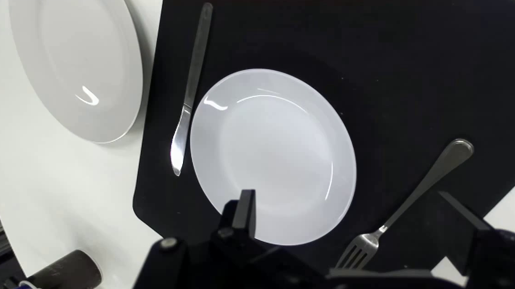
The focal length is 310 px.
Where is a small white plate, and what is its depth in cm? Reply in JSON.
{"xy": [274, 153], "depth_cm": 32.9}
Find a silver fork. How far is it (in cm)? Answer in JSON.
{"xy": [416, 193], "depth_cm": 28.0}
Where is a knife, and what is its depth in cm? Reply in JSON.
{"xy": [192, 81], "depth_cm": 34.9}
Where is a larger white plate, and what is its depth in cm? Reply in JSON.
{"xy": [86, 66], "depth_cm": 41.5}
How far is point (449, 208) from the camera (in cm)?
13.7
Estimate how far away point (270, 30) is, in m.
0.290
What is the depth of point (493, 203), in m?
0.259
